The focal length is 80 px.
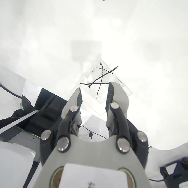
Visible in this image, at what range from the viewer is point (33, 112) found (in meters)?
0.571

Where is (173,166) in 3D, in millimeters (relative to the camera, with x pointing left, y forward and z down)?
(-1375, 1454, 1245)

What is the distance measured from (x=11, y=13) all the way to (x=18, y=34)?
0.117 ft

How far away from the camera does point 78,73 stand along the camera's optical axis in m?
0.192

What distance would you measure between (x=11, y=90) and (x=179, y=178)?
2.773 meters

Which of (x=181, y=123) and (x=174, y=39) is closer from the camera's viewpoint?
(x=174, y=39)

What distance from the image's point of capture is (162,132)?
0.264 metres

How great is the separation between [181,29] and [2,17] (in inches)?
13.78

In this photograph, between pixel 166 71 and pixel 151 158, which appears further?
pixel 151 158

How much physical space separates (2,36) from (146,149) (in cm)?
31.1

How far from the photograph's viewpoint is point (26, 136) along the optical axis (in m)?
0.522

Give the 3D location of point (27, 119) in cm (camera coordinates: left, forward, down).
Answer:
(44.7, 54.7, 17.1)

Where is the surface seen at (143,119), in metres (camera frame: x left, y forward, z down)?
(-0.148, 0.245, 0.075)

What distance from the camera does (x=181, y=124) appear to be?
24.2 cm

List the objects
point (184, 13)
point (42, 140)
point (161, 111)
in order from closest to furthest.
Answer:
point (42, 140), point (184, 13), point (161, 111)

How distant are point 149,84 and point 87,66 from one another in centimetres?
15.7

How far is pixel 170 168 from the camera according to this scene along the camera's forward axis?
4.886ft

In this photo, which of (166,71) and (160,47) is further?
(166,71)

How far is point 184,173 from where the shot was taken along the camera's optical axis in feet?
4.153

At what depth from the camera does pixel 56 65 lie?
0.187m

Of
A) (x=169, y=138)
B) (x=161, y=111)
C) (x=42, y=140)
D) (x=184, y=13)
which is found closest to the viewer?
(x=42, y=140)

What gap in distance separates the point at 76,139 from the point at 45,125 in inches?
25.34

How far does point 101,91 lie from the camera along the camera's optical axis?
0.212 metres
